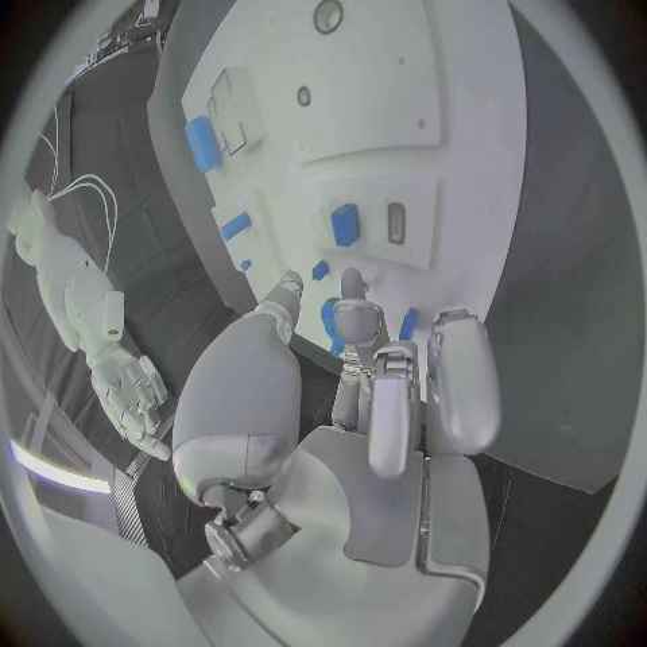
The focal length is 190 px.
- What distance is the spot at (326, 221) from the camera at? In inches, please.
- 5.9 inches.
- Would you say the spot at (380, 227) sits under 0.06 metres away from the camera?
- No.
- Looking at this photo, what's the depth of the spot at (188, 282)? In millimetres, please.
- 1007 millimetres.
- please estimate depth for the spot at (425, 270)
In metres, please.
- 0.126 metres.
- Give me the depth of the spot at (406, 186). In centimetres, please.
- 9.6 centimetres.
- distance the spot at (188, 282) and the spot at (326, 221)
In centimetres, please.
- 127.5 centimetres.
